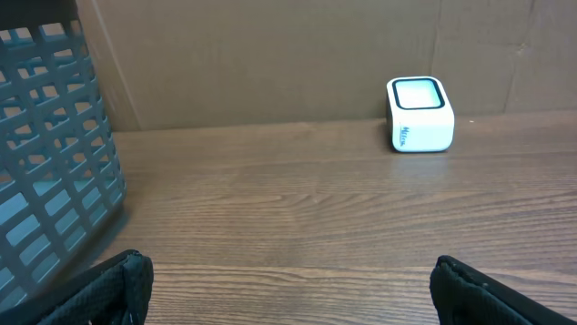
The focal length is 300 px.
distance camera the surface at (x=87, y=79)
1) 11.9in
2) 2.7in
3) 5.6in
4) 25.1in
1) 11.9in

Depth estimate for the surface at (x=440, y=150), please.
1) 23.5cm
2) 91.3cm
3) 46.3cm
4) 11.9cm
3) 46.3cm

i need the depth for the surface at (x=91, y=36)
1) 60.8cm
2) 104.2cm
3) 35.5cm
1) 60.8cm

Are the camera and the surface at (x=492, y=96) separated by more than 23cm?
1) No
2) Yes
2) Yes

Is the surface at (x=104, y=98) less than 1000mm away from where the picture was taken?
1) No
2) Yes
2) Yes

